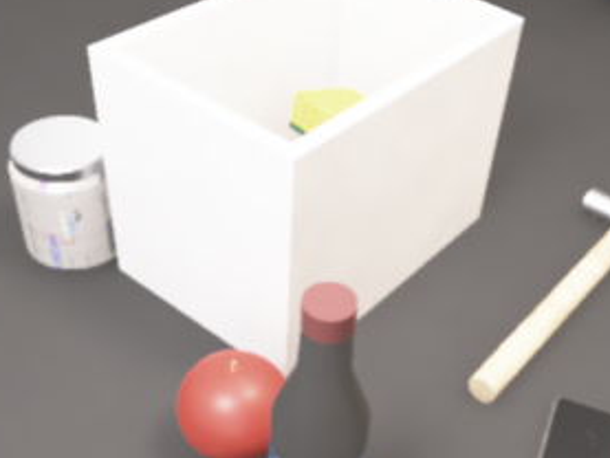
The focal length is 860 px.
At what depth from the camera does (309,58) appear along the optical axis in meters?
0.861

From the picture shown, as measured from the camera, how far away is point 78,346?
0.729 meters

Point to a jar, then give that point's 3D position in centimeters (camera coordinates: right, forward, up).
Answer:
(62,192), at (-19.8, 73.9, 2.9)

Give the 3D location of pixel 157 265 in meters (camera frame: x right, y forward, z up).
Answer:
(-0.125, 0.755, -0.032)

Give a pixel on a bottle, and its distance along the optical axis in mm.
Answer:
(318,439), 484 mm

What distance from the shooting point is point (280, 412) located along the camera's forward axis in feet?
1.622

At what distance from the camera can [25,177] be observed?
2.444 ft

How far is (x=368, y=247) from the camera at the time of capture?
2.346 ft

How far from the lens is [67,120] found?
2.579 feet

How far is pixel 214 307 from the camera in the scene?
72.5 cm

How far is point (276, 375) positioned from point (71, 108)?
1.663 ft

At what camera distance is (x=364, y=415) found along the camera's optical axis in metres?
0.498

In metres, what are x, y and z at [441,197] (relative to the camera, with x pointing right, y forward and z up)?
(0.125, 0.786, 0.029)
